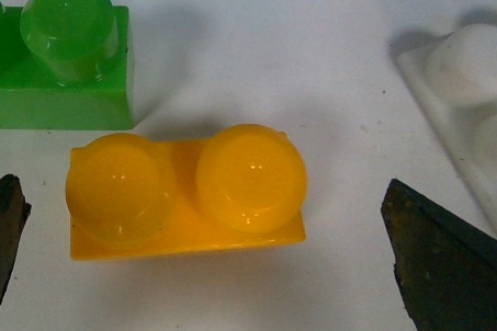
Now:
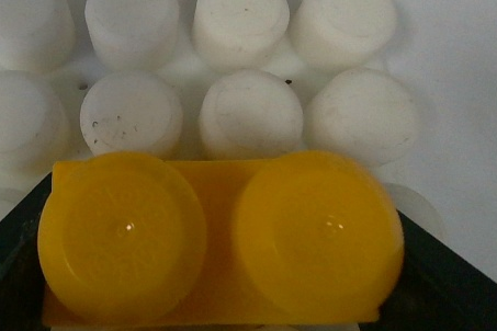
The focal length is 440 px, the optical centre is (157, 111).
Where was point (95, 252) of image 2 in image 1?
moved
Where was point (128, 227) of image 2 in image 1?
moved
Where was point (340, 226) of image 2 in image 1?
moved
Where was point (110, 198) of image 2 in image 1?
moved
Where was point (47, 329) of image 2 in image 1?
on the gripper
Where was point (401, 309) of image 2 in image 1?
on the gripper
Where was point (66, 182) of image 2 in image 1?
on the gripper
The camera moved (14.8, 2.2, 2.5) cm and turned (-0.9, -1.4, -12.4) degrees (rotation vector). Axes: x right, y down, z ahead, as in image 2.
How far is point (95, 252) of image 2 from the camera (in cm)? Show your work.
Match in image 1: it moved, so can't triangulate
Depth ~ 6.1 cm
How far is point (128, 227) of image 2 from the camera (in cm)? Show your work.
Match in image 1: it moved, so can't triangulate
Depth ~ 6.3 cm
